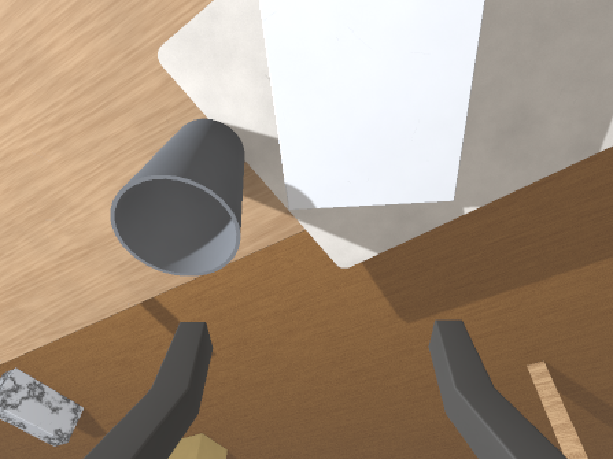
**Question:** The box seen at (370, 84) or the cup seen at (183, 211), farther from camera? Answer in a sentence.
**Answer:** Between the box seen at (370, 84) and the cup seen at (183, 211), the more distant from the lens is the cup.

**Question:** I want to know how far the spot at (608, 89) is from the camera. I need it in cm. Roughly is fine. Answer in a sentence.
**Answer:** From the lens, the spot at (608, 89) is about 35 centimetres away.

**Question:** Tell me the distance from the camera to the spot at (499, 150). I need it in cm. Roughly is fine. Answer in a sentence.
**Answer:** The camera's distance to the spot at (499, 150) comes out to 38 centimetres.

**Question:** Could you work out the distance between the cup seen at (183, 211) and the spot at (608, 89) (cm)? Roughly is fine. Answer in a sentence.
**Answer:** Between the cup seen at (183, 211) and the spot at (608, 89), the distance is 36 centimetres.

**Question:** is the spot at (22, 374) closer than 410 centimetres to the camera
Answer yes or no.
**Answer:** Yes

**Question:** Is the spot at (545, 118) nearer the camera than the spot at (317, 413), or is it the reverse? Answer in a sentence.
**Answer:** The nearer to the camera, of the spot at (545, 118) and the spot at (317, 413), is the spot at (545, 118).

